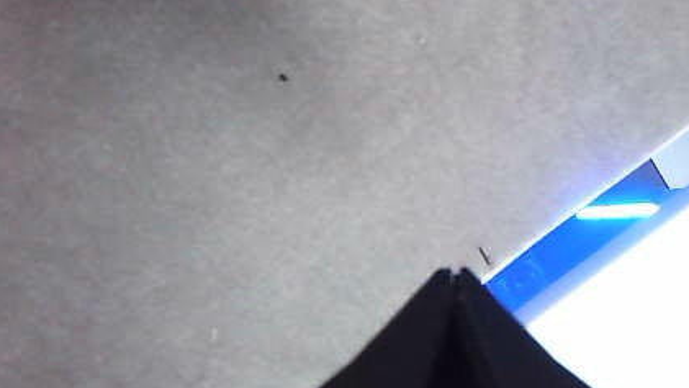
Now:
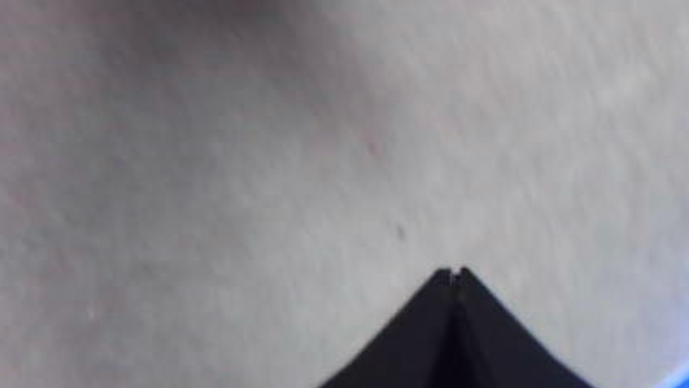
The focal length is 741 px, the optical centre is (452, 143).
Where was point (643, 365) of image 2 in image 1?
[534, 206]
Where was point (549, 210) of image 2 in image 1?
[439, 53]
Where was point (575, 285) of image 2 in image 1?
[466, 129]
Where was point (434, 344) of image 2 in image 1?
on the gripper
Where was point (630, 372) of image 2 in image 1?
[521, 212]
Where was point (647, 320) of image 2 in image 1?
[538, 162]
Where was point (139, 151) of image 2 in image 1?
out of view
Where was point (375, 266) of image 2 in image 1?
[256, 111]
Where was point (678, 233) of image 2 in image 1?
[569, 76]
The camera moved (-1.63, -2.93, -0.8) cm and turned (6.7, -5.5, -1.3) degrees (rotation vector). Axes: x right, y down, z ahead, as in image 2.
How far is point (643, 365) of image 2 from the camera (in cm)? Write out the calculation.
Match in image 1: (534, 206)
Lens distortion: small
With the camera's turn undone = (534, 206) rotated by (-6.7, 5.5, 1.3) degrees = (607, 299)
Parallax in y = 299 - 365 = -66 px
Pixels from centre = 299 - 143 = 156 px
Depth = (focal length × move down - pixels from centre × move ahead) / parallax = (741 × (-2.93) - 156 × (-0.8)) / (-66) = (-2171.13 - (-124.8)) / (-66) = -2046.33 / (-66) = 31.0 cm
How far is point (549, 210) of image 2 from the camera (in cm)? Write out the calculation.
Match in image 1: (439, 53)
Lens distortion: small
With the camera's turn undone = (439, 53) rotated by (-6.7, 5.5, 1.3) degrees = (511, 141)
Parallax in y = 141 - 210 = -69 px
Pixels from centre = 141 - 143 = -2 px
Depth = (focal length × move down - pixels from centre × move ahead) / parallax = (741 × (-2.93) - (-2) × (-0.8)) / (-69) = (-2171.13 - 1.6) / (-69) = -2172.73 / (-69) = 31.5 cm
